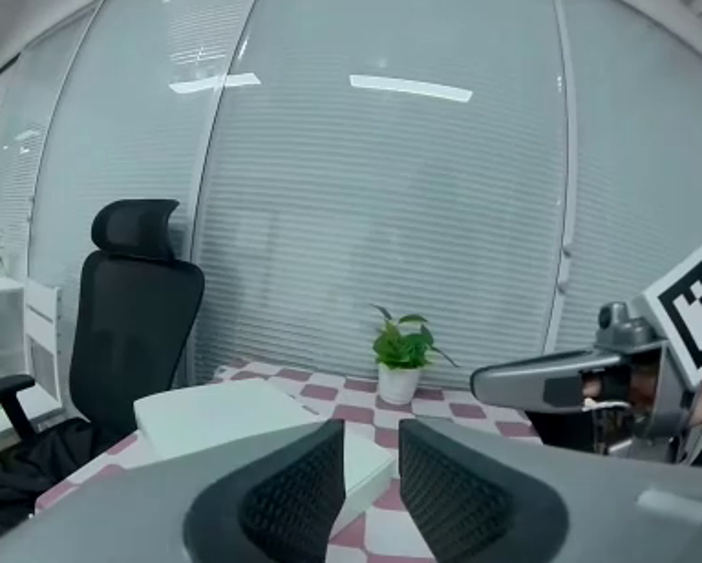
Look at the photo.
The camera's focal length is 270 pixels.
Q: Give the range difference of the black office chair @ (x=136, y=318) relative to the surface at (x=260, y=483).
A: Looks like 60.4 centimetres.
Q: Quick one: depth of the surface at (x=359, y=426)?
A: About 49.3 centimetres.
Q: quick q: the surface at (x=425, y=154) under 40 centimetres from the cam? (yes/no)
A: No
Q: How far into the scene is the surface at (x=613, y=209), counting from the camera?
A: Maybe 62.5 centimetres.
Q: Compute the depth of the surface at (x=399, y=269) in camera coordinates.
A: 72.4 centimetres from the camera.
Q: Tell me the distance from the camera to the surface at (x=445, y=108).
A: Roughly 68.4 centimetres.
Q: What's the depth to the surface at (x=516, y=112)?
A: About 65.5 centimetres from the camera.
